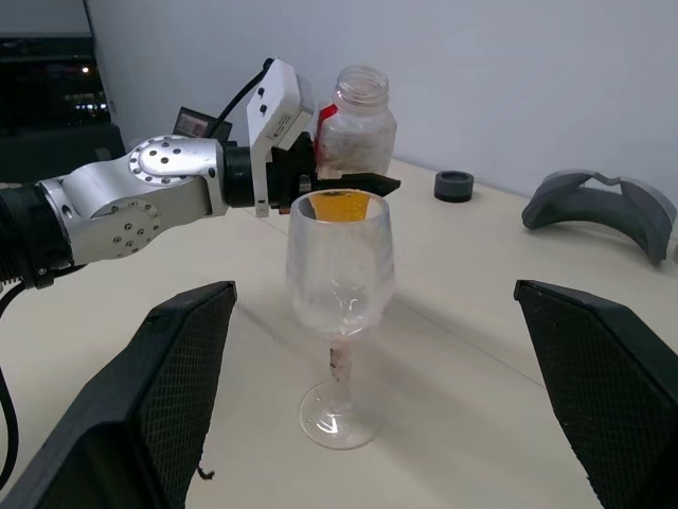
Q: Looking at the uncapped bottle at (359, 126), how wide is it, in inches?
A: Probably around 2.3 in.
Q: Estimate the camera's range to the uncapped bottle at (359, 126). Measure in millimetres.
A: Roughly 294 mm from the viewpoint.
